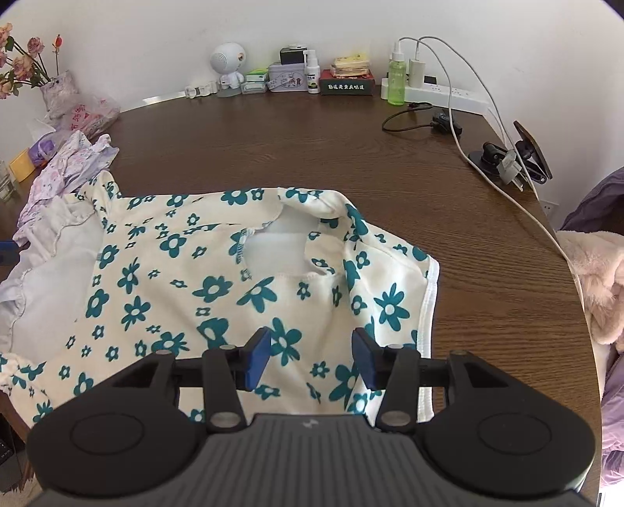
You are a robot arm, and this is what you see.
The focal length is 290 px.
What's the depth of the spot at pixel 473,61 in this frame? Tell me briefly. Approximately 452 millimeters.
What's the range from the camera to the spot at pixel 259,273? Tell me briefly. Looks like 237 millimeters.
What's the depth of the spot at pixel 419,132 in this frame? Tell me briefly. 395 millimeters, roughly.
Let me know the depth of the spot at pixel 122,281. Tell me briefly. 240 millimeters, roughly.
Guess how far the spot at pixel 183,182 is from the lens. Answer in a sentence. It's 349 millimeters away.
